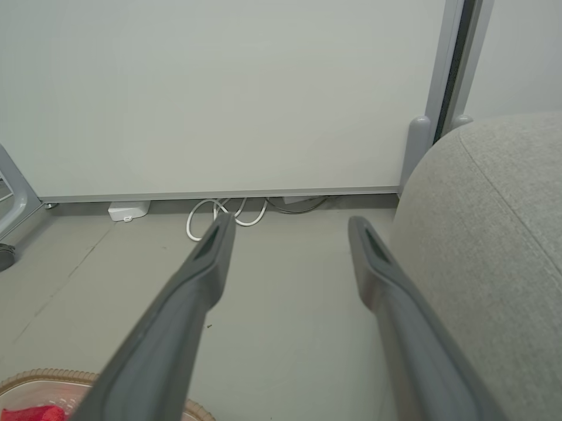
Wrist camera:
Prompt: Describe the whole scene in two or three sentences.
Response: Two grey gripper fingers reach out over a pale grey floor toward a large white panel with a grey frame. White and dark cables lie on the floor under the panel's lower edge, near a small white box-like object. A rounded, light grey fabric-covered piece stands on the right, and part of a round container with something red inside shows at the bottom left.

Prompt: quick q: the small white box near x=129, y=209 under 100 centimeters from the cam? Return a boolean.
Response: True

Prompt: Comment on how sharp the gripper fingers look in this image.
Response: They are blurry and out of focus.

